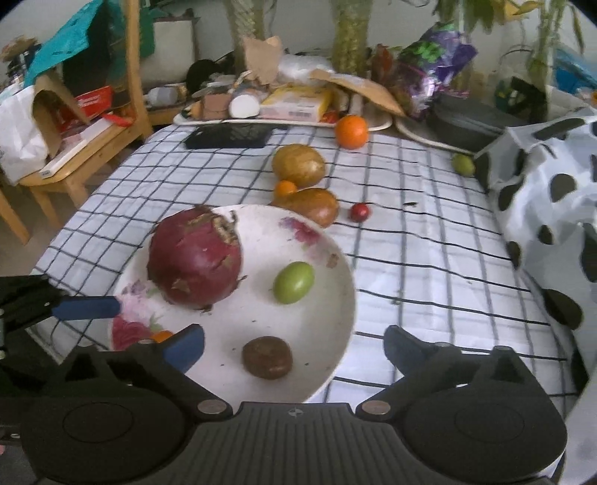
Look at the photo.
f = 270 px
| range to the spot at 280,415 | 54 mm |
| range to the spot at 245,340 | 205 mm |
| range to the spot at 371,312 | 220 mm |
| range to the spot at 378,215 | 293 mm |
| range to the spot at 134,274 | 223 mm |
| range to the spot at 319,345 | 192 mm |
